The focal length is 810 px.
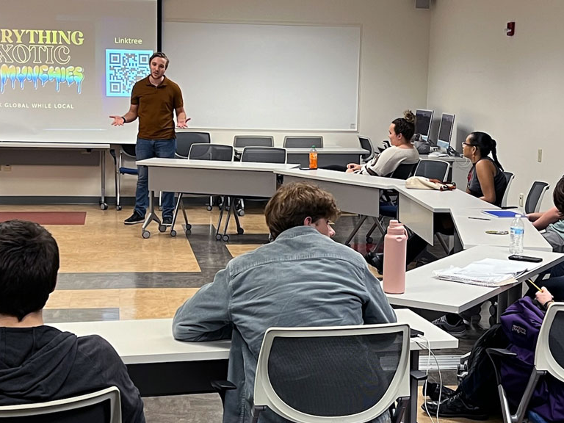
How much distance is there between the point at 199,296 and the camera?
2305 mm

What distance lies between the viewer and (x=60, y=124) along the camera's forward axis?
965 centimetres

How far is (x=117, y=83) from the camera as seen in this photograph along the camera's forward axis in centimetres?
967

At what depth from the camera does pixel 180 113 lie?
26.0 feet

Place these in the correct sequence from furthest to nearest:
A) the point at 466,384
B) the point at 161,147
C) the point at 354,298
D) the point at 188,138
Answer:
the point at 188,138
the point at 161,147
the point at 466,384
the point at 354,298

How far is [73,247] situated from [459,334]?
149 inches

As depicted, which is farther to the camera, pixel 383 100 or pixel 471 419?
pixel 383 100

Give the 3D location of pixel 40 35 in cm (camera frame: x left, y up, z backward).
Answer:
(286, 208, -955)

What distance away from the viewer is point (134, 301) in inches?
206

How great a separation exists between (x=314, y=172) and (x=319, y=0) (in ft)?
11.9

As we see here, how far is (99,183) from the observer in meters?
9.87

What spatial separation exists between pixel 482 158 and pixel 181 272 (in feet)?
7.82

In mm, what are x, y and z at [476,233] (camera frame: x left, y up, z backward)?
(-1015, -113, -4220)

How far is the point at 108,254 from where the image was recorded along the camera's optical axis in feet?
22.3

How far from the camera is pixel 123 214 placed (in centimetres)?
919

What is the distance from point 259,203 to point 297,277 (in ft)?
25.7

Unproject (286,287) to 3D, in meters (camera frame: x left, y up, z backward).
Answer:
(-0.01, -0.21, -2.19)

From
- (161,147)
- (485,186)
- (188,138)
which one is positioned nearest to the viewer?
(485,186)

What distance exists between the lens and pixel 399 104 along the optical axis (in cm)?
1038

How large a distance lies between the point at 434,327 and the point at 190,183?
5000 mm

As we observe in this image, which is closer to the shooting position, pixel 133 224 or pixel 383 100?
pixel 133 224

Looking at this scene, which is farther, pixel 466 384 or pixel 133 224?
pixel 133 224

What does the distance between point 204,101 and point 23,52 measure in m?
2.20
